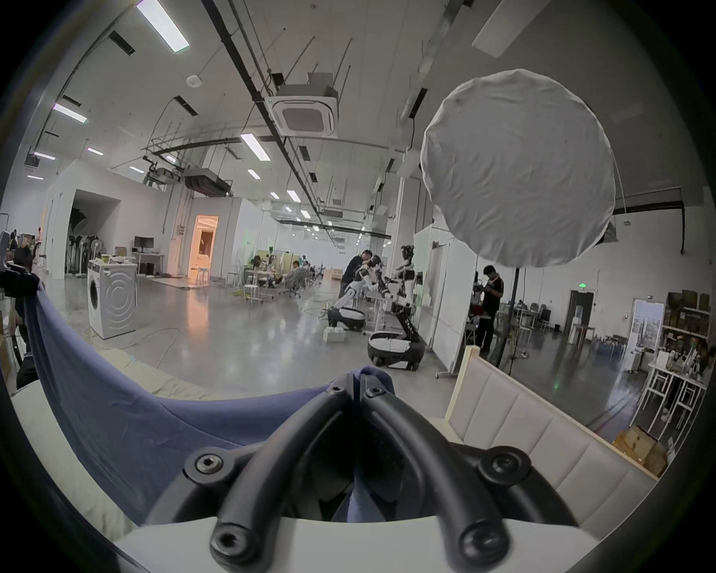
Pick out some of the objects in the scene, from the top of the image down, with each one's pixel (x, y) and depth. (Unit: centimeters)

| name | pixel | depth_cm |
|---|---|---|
| ceiling air conditioner | [203, 181] | 480.5 |
| white stool | [203, 275] | 538.1 |
| white mobile robot | [366, 276] | 372.4 |
| white stool | [250, 288] | 469.8 |
| white mobile robot | [385, 348] | 241.6 |

